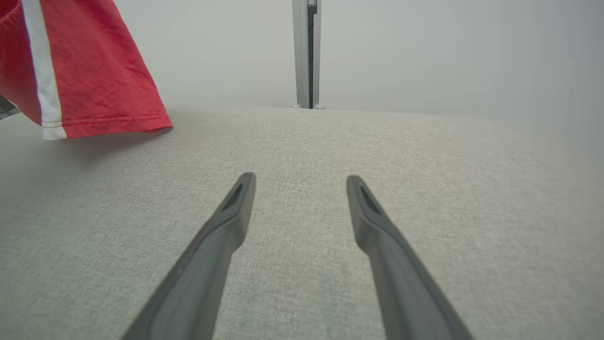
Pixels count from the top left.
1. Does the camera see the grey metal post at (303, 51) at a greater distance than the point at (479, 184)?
Yes.
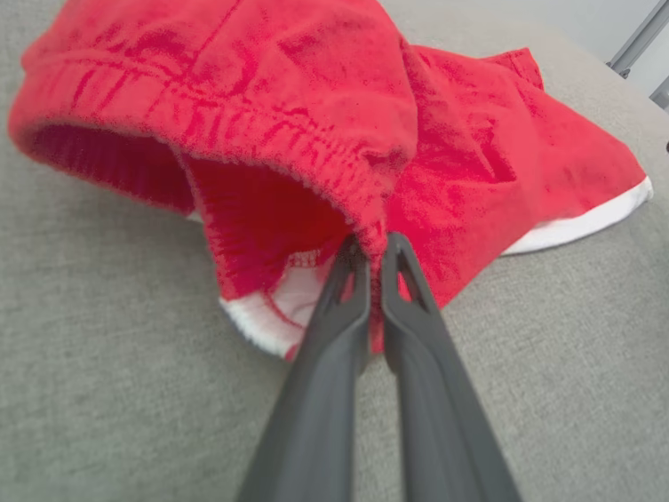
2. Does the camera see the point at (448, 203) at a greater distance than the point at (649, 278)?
No.
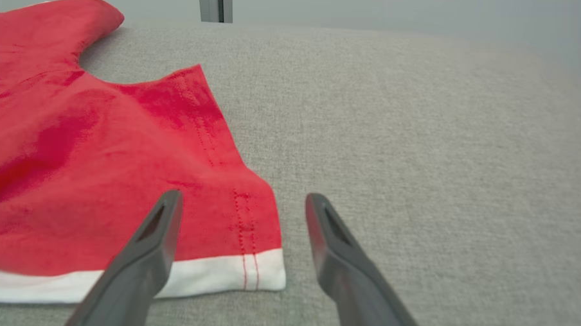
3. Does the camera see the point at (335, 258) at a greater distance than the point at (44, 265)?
No.
